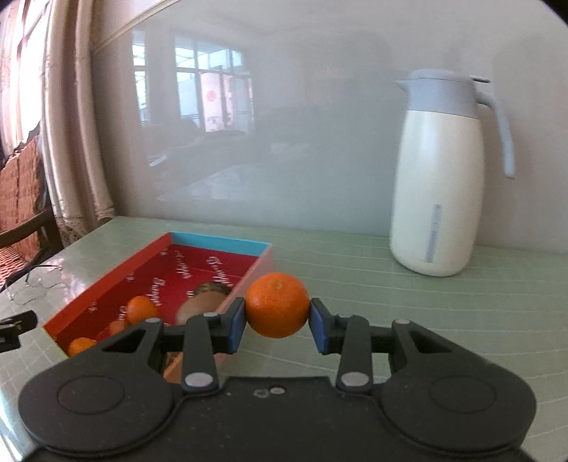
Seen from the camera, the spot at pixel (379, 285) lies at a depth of 0.320 m.
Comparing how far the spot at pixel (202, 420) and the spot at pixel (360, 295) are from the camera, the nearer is the spot at pixel (202, 420).
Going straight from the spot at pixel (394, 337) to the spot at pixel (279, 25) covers 0.500 m.
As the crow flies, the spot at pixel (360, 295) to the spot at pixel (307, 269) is 0.091 m.
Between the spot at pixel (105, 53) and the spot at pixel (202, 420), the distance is 0.899 m.
